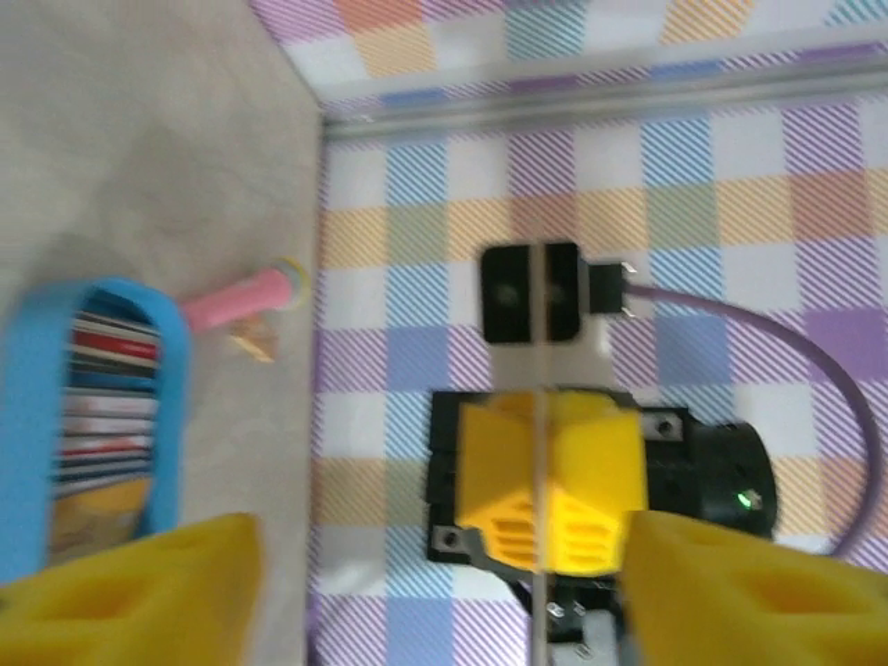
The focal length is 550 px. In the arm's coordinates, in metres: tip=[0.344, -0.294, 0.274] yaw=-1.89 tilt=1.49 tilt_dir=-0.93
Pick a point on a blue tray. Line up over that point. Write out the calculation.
Blue tray: pixel (38, 329)
Spot straight below the gripper: left of the image
Error right in the image ≈ 0.105 m
Error up in the image ≈ 0.118 m
Image right, in the arm's axes = (cos(yaw), sin(yaw)) = (cos(-1.89), sin(-1.89)) = (-0.314, -0.949)
Image up, in the arm's axes = (-sin(yaw), cos(yaw)) = (0.949, -0.314)
Move = error right * image right + error up * image up = 0.105 * (-0.314, -0.949) + 0.118 * (0.949, -0.314) = (0.079, -0.137) m
Target = tip + move = (0.344, -0.294) + (0.079, -0.137) = (0.423, -0.431) m
Length of the move = sqrt(0.079^2 + (-0.137)^2) = 0.158 m
Lined up before moving (within 0.02 m)? 0.158 >= 0.02, so no
